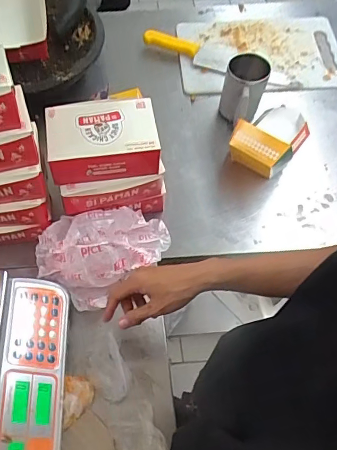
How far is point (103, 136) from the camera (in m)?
0.66
